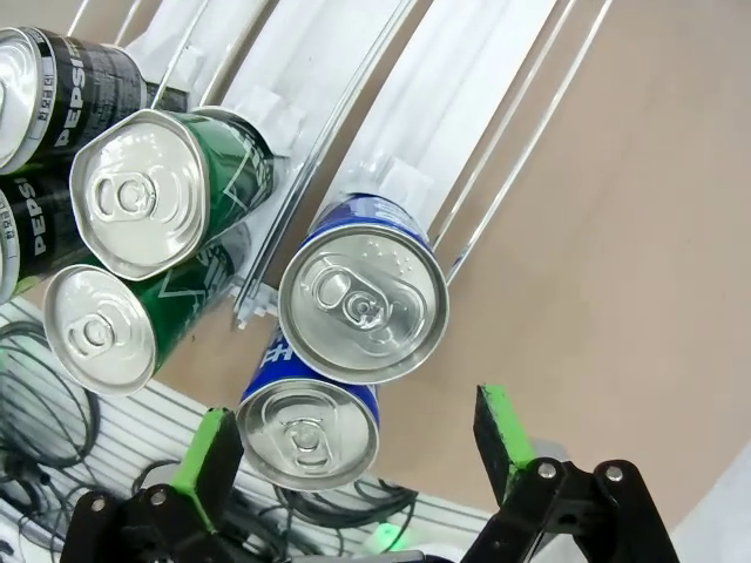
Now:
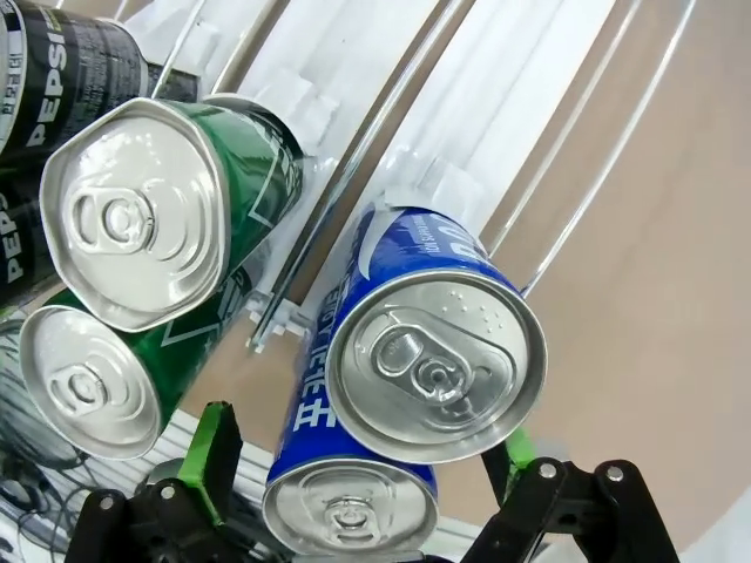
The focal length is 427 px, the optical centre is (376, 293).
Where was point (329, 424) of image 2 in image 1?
[286, 357]
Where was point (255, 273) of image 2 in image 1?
[236, 257]
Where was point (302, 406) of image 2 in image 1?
[268, 351]
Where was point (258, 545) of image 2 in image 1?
[252, 538]
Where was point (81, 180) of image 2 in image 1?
[101, 168]
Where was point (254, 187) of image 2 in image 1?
[228, 174]
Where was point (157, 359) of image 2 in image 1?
[156, 306]
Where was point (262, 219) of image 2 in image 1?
[235, 199]
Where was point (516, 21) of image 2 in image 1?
[460, 34]
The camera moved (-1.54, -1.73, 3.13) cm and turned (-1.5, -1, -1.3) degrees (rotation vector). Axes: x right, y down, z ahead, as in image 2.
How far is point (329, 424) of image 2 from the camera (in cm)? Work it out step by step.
Same point in image 1: (286, 357)
Lens distortion: small
Corrected for the turn = (286, 357) rotated by (1.5, 1, 1.3) degrees = (293, 343)
Parallax in y = 343 - 424 = -81 px
Pixels from centre = 343 - 293 = 50 px
Depth = (focal length · move down - pixels from centre · move ahead) / parallax = (427 · (-1.73) - 50 · 3.13) / (-81) = (-738.71 - 156.5) / (-81) = -895.21 / (-81) = 11.1 cm
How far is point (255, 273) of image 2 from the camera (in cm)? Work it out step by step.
Same point in image 1: (236, 257)
Lens distortion: small
Corrected for the turn = (236, 257) rotated by (1.5, 1, 1.3) degrees = (245, 243)
Parallax in y = 243 - 273 = -30 px
Pixels from centre = 243 - 293 = -50 px
Depth = (focal length · move down - pixels from centre · move ahead) / parallax = (427 · (-1.73) - (-50) · 3.13) / (-30) = (-738.71 - (-156.5)) / (-30) = -582.21 / (-30) = 19.4 cm
